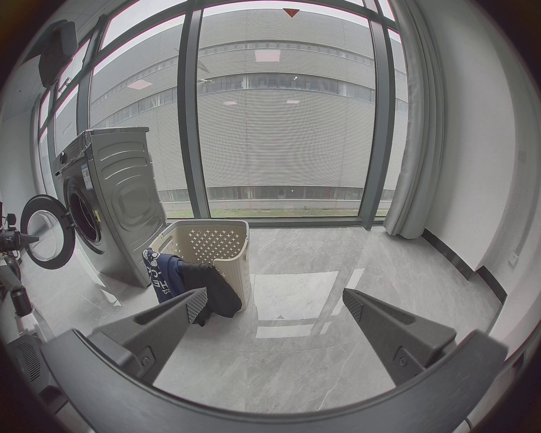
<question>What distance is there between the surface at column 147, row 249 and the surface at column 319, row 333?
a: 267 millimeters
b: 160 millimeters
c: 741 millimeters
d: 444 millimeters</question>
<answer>c</answer>
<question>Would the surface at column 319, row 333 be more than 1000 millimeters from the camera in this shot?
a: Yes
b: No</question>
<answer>b</answer>
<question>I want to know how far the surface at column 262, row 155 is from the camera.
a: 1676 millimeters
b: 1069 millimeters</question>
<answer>b</answer>
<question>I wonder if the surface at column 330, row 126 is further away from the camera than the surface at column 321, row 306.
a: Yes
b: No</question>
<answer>a</answer>
